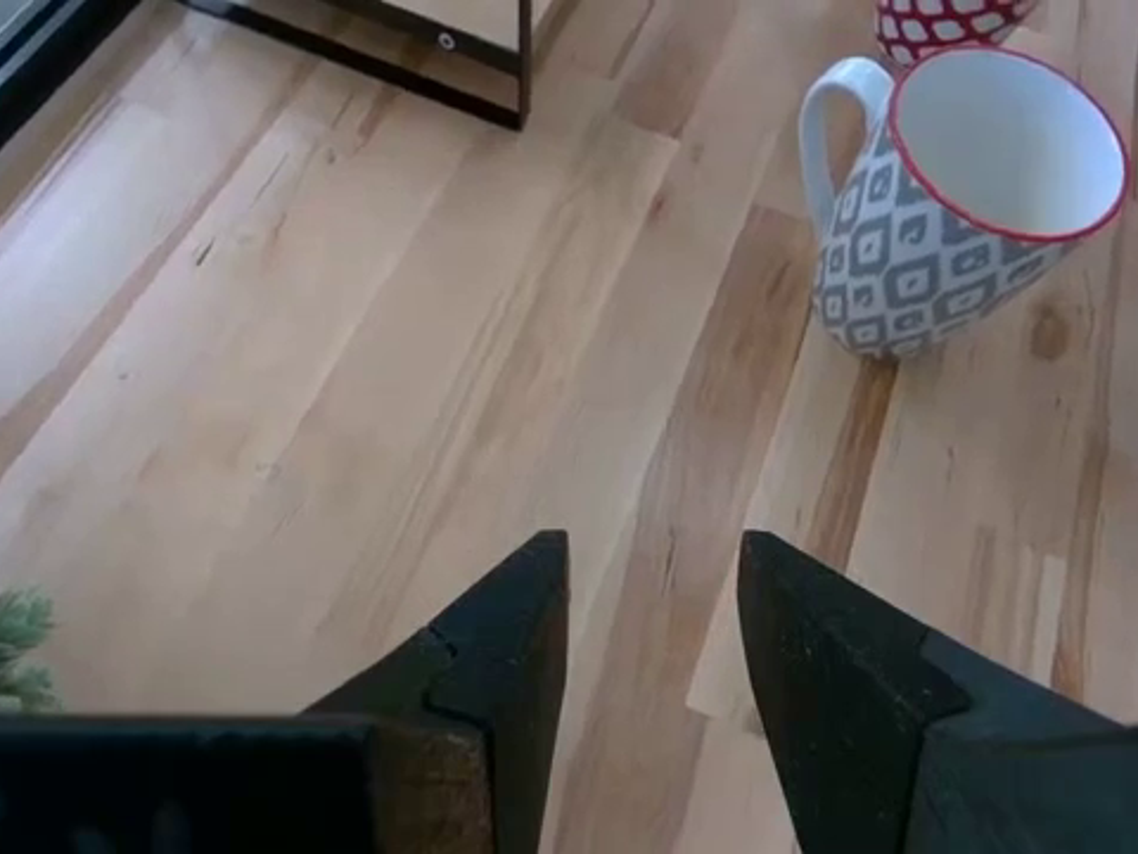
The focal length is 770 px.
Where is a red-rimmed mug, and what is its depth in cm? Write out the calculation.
Position in the image: (987, 179)
Endpoints: (810, 211), (1127, 184)
Span in pixels = sqrt((1127 - 810)**2 + (211 - 184)**2) = 318 px
Physical span ~ 11.3 cm
Distance from the camera = focal length * physical span / span in pixels = 770 * 11.3 / 318 = 27.4 cm
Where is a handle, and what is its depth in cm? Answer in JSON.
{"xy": [857, 74], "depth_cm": 27.7}
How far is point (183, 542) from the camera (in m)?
0.282
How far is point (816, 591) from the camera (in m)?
0.085
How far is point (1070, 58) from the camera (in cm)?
43.3
